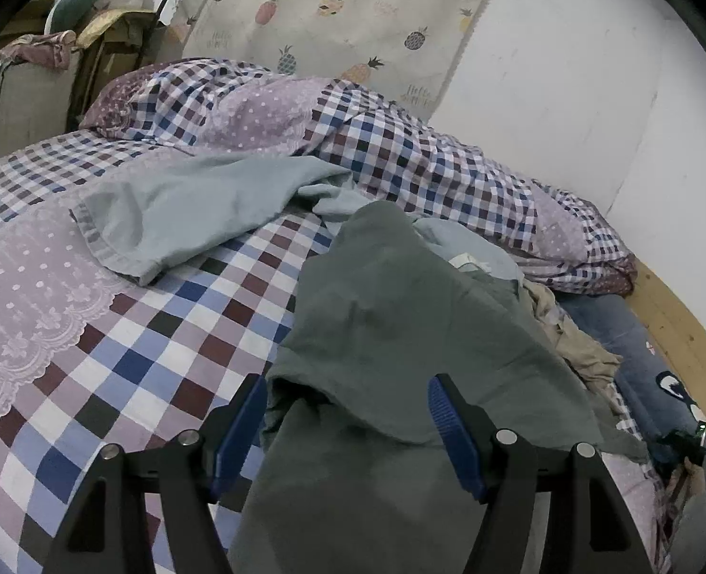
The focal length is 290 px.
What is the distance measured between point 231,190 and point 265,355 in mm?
291

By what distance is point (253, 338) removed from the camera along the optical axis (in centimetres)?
22.2

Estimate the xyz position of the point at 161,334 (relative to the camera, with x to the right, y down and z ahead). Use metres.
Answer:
(-0.140, 0.033, 0.179)

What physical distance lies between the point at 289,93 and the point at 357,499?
676 mm

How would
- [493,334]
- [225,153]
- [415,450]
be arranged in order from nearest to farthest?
[415,450], [493,334], [225,153]

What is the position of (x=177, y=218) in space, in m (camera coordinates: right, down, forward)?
(-0.205, -0.083, 0.293)

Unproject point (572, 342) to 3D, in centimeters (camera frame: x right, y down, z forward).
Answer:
(41.2, 9.7, 42.7)

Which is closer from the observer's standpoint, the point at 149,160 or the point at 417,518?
the point at 417,518

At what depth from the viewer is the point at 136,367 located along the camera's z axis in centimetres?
14.8

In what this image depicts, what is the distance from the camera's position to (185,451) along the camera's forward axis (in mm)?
60

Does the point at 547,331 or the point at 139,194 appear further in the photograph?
the point at 547,331

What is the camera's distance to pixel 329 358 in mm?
202

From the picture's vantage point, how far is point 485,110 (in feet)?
2.942

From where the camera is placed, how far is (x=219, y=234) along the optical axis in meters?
0.287

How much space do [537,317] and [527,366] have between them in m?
0.324

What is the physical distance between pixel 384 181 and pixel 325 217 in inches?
10.17

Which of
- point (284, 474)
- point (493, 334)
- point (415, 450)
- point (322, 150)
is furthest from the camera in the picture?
point (322, 150)

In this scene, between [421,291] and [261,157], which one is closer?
[421,291]

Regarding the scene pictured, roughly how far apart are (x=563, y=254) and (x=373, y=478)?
0.839 meters

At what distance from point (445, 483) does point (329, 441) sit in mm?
87

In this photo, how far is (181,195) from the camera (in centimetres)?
34.1

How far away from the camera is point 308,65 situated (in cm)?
82.8

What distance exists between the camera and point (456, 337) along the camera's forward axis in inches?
8.94
